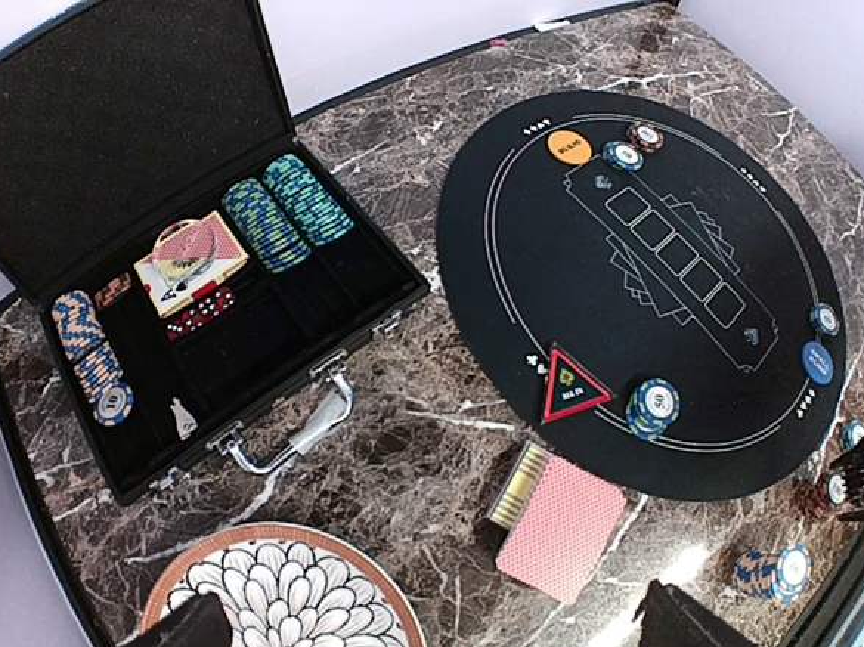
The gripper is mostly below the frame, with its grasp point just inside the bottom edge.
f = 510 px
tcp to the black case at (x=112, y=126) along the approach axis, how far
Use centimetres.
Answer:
About 30.7 centimetres
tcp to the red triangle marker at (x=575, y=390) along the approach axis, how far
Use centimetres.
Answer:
About 29.1 centimetres
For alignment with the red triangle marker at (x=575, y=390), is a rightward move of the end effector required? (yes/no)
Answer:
Yes
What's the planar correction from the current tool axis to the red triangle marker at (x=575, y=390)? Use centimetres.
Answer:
Right by 11.9 centimetres / down by 10.0 centimetres
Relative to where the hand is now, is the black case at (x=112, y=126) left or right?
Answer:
Left
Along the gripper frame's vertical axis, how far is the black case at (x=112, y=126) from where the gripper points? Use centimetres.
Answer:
Up by 12.4 centimetres
